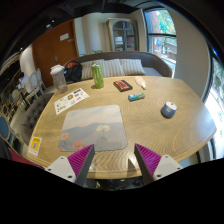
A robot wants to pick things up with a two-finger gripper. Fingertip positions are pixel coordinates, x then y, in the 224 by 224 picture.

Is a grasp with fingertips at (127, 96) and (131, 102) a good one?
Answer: Yes

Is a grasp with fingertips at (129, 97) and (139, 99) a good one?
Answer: No

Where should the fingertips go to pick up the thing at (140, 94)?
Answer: [[127, 96], [132, 102]]

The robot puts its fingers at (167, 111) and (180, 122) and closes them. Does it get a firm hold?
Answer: No

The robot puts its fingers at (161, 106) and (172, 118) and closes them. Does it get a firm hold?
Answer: Yes

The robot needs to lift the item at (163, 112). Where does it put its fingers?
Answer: [[160, 107], [175, 115]]

